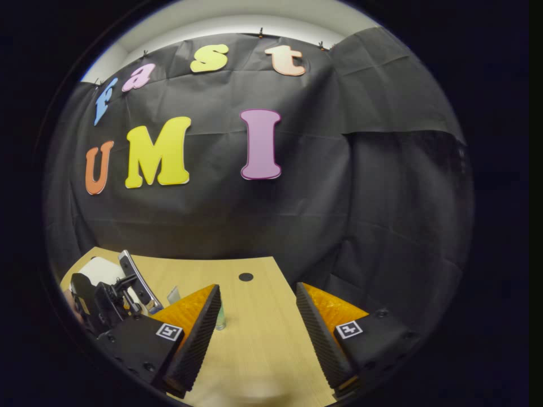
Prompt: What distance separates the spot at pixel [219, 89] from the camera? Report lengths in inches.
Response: 25.5

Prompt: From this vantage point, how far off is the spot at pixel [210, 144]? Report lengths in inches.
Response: 25.9

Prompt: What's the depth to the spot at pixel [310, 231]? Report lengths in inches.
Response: 33.6

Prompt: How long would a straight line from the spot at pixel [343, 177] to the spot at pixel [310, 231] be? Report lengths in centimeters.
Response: 36.0

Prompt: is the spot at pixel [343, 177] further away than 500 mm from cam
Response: yes

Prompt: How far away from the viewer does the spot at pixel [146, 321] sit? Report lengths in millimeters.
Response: 56

